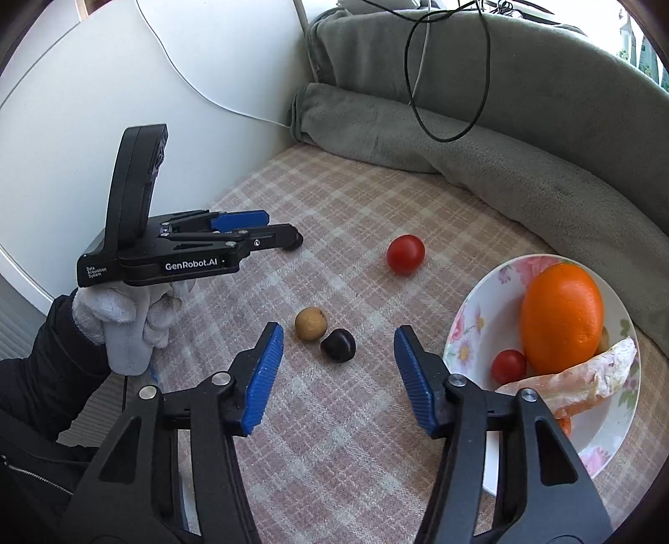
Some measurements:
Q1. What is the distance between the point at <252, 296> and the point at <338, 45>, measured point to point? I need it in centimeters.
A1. 36.3 cm.

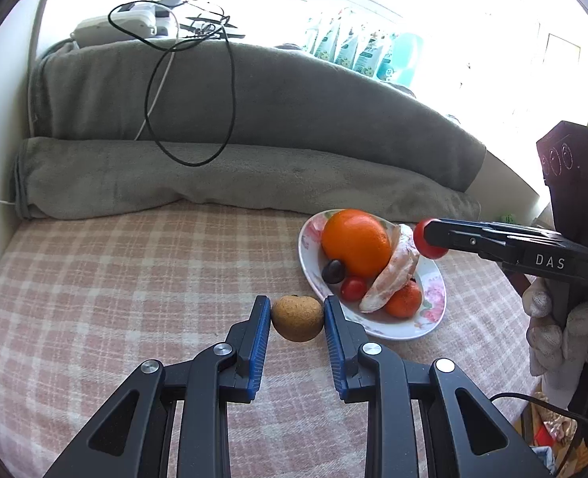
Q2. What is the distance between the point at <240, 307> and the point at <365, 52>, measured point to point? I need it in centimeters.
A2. 76.0 cm.

